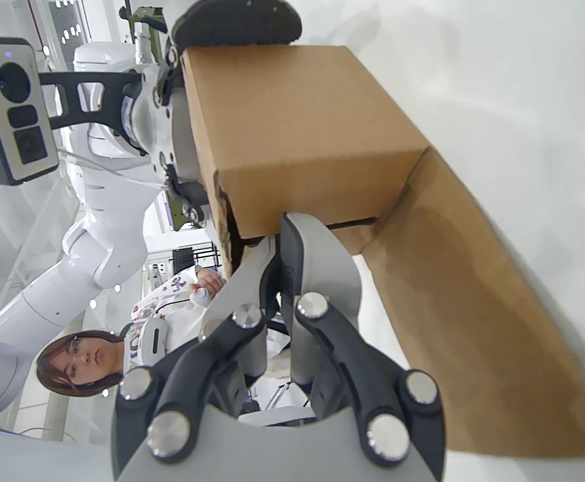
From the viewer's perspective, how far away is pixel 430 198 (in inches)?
4.39

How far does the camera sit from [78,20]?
466.0 centimetres

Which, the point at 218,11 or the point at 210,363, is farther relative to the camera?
the point at 218,11

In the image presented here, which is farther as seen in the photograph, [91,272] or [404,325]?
[91,272]

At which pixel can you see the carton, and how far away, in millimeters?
[288, 119], 108 millimeters

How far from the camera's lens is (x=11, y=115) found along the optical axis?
12.5 centimetres

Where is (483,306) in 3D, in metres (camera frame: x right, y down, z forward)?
(0.066, 0.022, 0.097)

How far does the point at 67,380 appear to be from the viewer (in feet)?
2.668

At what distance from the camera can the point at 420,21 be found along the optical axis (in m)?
0.097

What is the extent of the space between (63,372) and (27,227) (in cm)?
546.6

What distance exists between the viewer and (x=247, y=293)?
0.325ft

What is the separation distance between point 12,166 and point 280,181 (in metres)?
0.133

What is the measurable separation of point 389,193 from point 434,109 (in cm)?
3.7

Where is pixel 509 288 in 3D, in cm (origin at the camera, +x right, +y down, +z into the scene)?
(6.7, 1.5, 8.7)

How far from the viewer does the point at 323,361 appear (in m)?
0.081

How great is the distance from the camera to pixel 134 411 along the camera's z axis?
6.4 centimetres

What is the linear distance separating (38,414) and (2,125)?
5410 millimetres

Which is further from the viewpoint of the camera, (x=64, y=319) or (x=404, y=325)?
(x=64, y=319)
